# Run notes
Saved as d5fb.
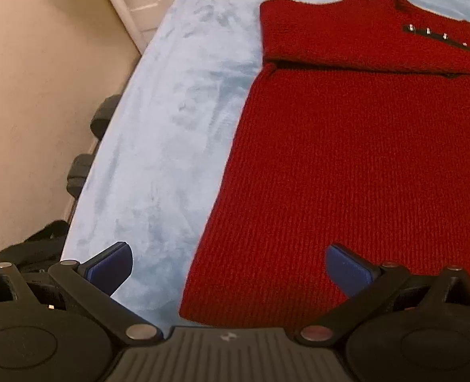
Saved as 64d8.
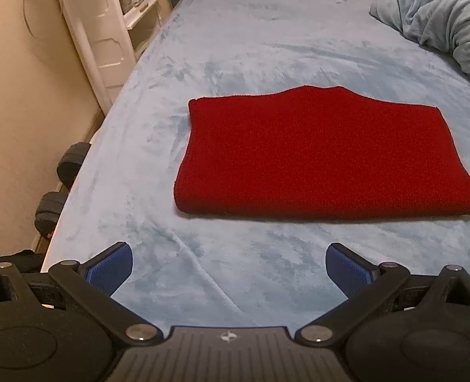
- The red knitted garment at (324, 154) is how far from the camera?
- 480 mm
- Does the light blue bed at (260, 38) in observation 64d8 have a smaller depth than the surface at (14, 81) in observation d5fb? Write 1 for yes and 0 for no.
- 0
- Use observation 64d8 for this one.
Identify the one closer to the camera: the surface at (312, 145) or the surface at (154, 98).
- The surface at (312, 145)
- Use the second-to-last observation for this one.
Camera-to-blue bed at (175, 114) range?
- 437 mm
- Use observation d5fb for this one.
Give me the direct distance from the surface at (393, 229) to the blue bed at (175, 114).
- 341 mm
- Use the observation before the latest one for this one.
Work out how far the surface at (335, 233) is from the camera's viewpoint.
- 304 mm
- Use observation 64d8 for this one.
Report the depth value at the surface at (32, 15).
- 735 mm
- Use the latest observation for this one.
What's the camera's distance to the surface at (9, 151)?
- 745 mm
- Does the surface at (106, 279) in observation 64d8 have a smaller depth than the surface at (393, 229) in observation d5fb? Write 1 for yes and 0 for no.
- 1
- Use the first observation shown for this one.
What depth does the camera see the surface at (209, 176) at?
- 376 mm
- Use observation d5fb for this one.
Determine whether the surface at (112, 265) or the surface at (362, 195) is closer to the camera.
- The surface at (112, 265)
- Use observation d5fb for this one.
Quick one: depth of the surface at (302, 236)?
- 310 mm
